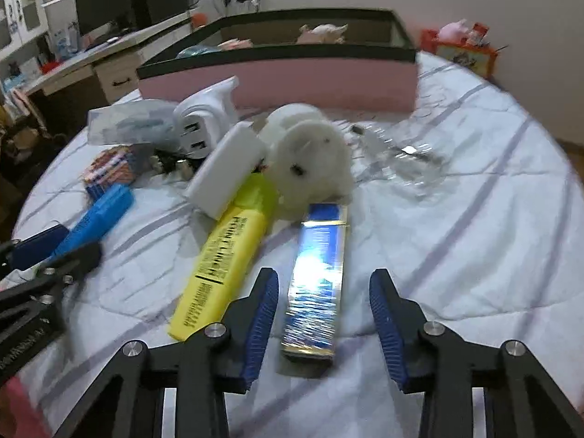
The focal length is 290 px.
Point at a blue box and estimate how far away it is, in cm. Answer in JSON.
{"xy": [316, 282], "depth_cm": 11.1}
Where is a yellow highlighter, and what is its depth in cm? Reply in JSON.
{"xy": [224, 259], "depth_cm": 12.7}
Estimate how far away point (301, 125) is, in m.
0.134
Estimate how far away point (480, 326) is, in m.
0.103
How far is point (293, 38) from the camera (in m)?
0.390
